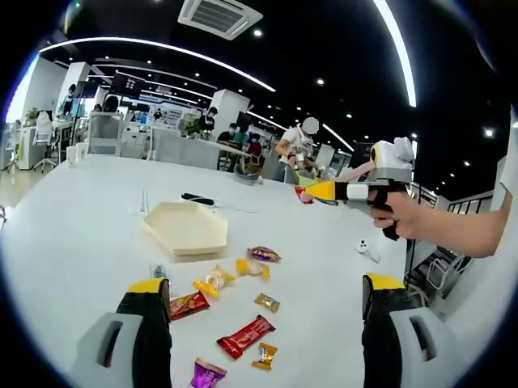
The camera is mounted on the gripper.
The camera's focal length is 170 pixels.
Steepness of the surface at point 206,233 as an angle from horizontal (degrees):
3°
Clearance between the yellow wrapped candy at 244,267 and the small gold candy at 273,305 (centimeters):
5.5 cm
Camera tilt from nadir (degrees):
74°
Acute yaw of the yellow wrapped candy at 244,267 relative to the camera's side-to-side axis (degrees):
1°
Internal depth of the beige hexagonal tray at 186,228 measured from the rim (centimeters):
2.7 cm
